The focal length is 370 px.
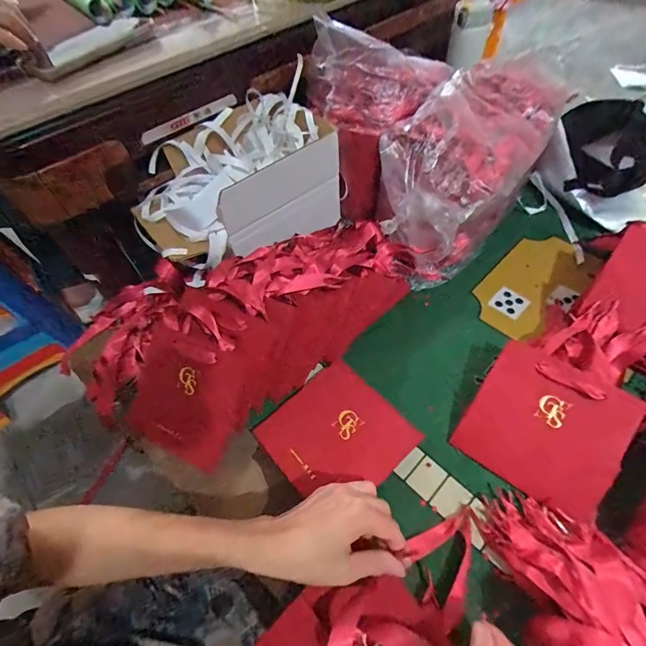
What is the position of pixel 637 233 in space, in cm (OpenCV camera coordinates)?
(39.5, -11.3, 46.6)

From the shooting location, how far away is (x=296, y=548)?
0.296m

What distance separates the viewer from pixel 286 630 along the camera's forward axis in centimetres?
32.9

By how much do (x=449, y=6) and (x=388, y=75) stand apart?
0.977ft

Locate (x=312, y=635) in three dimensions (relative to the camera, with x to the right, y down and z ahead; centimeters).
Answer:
(-1.0, 27.5, 32.7)

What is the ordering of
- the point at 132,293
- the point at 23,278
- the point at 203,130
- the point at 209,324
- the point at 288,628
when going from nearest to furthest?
the point at 288,628 → the point at 209,324 → the point at 203,130 → the point at 132,293 → the point at 23,278

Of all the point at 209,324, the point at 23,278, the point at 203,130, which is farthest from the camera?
the point at 23,278

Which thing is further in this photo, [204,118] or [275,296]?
[204,118]

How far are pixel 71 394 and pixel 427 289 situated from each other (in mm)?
1027

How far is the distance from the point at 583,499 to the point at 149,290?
59.3cm

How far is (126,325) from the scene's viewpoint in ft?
1.755

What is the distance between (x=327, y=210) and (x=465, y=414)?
342 millimetres

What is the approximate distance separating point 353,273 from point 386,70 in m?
0.276

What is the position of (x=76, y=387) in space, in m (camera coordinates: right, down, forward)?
(-0.701, 0.183, 1.054)

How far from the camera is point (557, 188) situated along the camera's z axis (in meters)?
0.598

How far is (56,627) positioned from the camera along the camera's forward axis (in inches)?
14.77

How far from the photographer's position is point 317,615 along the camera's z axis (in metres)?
0.334

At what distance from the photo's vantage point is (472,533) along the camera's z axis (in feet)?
1.208

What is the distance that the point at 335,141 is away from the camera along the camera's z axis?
48.4 cm

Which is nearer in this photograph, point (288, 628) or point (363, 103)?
point (288, 628)

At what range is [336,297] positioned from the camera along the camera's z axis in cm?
47.7

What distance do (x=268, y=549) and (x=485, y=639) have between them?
0.566 feet

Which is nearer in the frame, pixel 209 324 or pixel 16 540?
pixel 16 540
